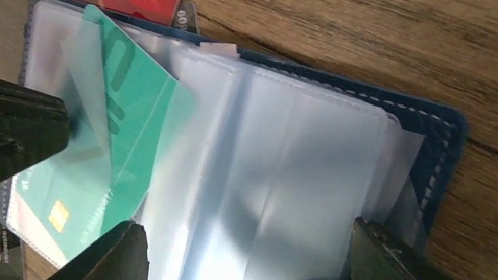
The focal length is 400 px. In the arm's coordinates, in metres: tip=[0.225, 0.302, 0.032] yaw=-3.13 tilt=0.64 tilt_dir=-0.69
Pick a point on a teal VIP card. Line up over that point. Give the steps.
Teal VIP card: pixel (115, 89)
Where the gripper would land: (267, 232)
Offset right in the picture ~ -0.055 m
Offset up in the picture ~ 0.037 m
Picture right, in the arm's axes = (cos(yaw), sin(yaw)) = (cos(-3.13), sin(-3.13)) = (-1.000, -0.012)
Picture up, in the arm's axes = (-sin(yaw), cos(yaw)) = (0.012, -1.000)
Move = offset right * picture right + offset up * picture up = -0.055 * (-1.000, -0.012) + 0.037 * (0.012, -1.000) = (0.055, -0.036) m
New position = tip + move = (0.225, 0.302) + (0.055, -0.036) = (0.280, 0.266) m
Length of the move = sqrt(0.055**2 + (-0.036)**2) = 0.066 m
Lined up to begin with (within 0.02 m)? 0.066 >= 0.02, so no
